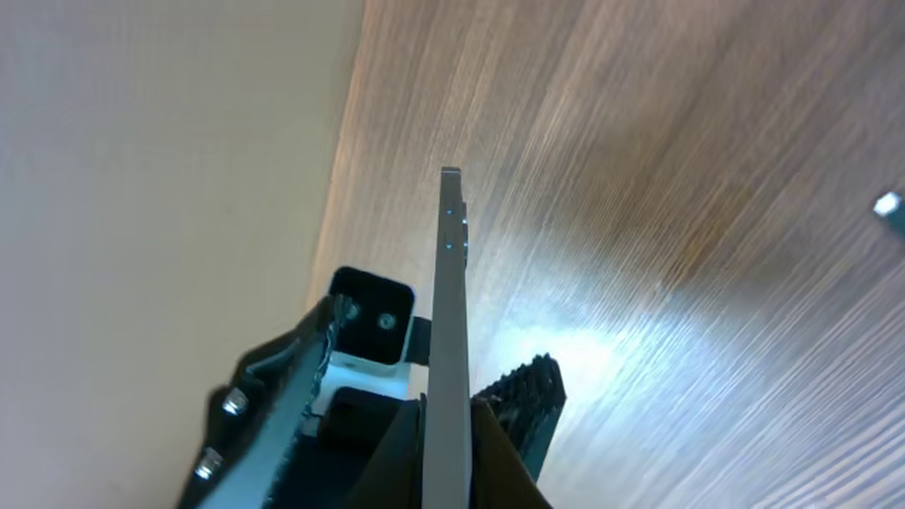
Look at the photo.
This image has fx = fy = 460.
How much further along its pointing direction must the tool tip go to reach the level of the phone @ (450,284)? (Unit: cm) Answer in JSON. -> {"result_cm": 2.6}
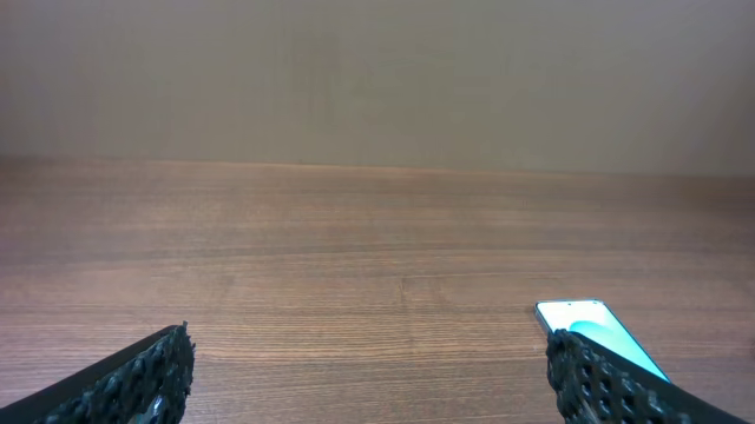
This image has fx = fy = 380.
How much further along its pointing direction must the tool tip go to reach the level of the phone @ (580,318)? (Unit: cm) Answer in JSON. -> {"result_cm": 19.4}
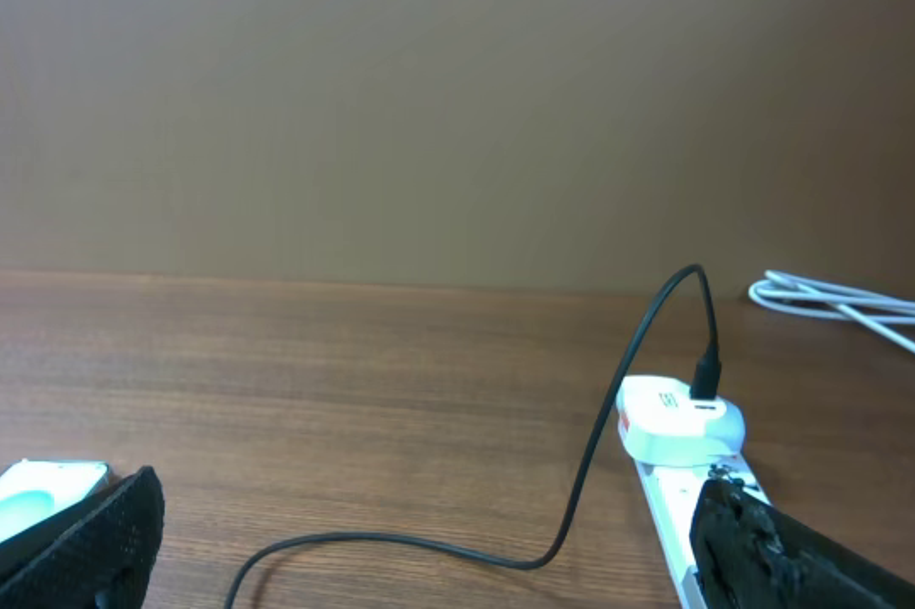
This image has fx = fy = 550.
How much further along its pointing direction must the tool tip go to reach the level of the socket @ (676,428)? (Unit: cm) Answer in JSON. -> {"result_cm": 19.6}
